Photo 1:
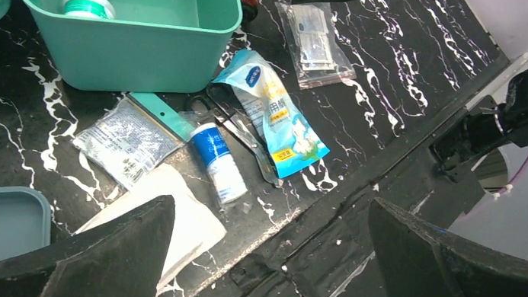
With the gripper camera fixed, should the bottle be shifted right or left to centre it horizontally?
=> Right
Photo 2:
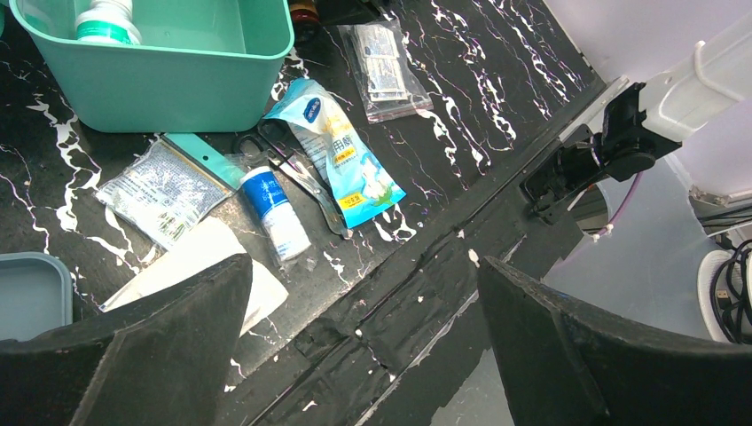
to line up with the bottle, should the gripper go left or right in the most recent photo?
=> Left
